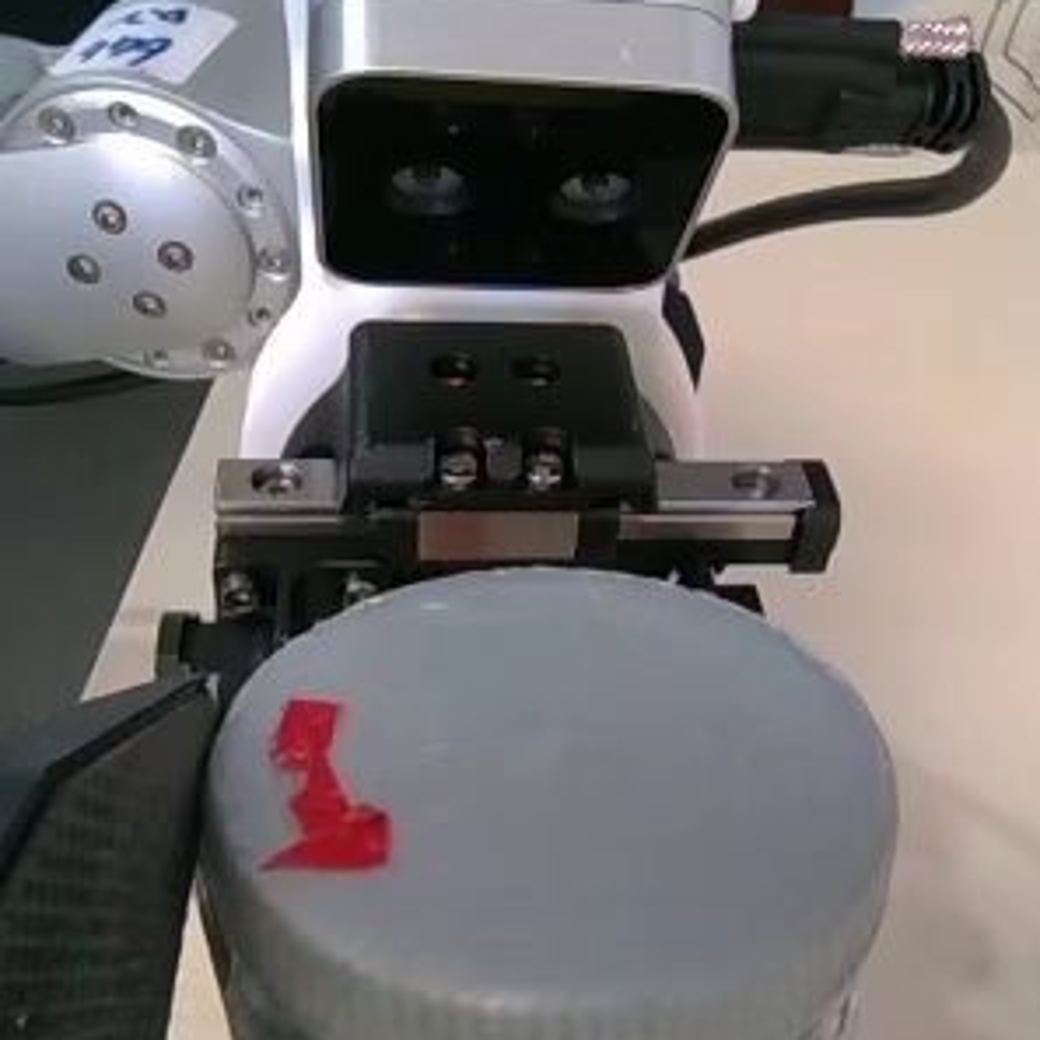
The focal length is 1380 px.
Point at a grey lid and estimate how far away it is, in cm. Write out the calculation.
Location: (635, 793)
Edge pixels: (208, 835), (891, 835)
Span in the image = 891 - 208 = 683 px
True span ~ 4.3 cm
Depth = focal length * true span / span in the image = 1380 * 4.3 / 683 = 8.7 cm
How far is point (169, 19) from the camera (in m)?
0.231
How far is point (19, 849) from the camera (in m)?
0.067
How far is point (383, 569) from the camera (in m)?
0.159
